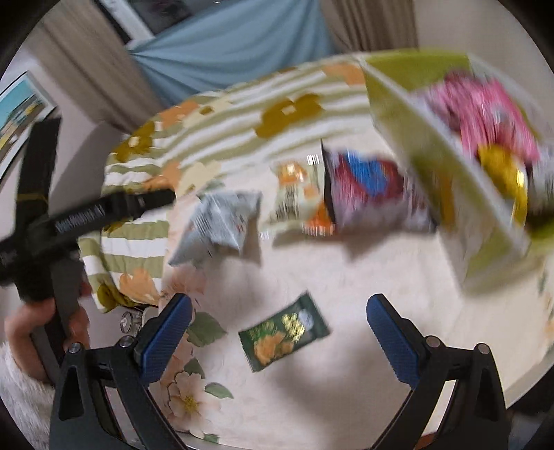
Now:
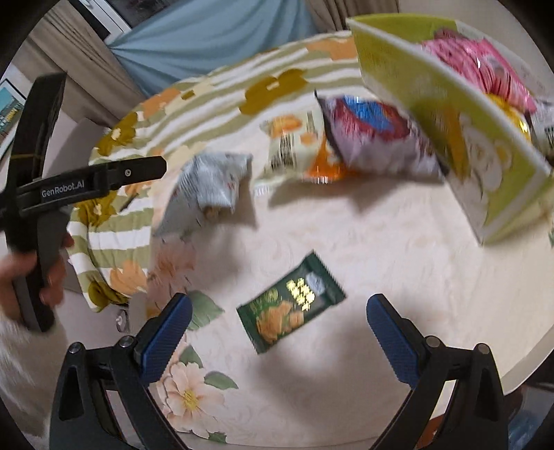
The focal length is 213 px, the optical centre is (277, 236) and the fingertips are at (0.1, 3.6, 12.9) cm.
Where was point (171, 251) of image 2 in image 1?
[183, 275]
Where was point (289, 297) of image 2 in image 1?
[283, 329]
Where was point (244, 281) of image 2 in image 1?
[246, 310]
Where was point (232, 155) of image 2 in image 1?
[243, 195]
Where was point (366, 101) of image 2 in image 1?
[367, 160]
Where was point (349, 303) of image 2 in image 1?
[333, 337]
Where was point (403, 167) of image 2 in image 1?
[395, 222]
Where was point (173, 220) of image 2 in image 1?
[187, 252]
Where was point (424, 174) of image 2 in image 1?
[415, 228]
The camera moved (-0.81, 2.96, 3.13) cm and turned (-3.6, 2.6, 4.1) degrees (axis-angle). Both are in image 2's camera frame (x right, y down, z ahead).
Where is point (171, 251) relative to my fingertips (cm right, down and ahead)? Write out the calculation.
Same point in image 1: (183, 275)
Lens distortion: too large to triangulate
Estimated depth ≈ 27.1 cm
Right of the camera ≈ -14.9 cm
Down from the camera ≈ 2.1 cm
From the fingertips = (right, down, depth) - fingertips = (-14.9, 2.1, 27.1) - (0.1, 3.6, 12.9) = (-15.0, -1.5, 14.2) cm
Between the fingers? no
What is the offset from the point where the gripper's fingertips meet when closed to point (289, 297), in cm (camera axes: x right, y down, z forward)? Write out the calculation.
Same point in image 1: (283, 329)
Lens distortion: too large to triangulate
Estimated depth ≈ 19.0 cm
Right of the camera ≈ 1.1 cm
Down from the camera ≈ 5.6 cm
From the fingertips = (right, down, depth) - fingertips = (1.1, 5.6, 19.0) - (0.1, 3.6, 12.9) = (1.0, 2.0, 6.1) cm
Between the fingers? no
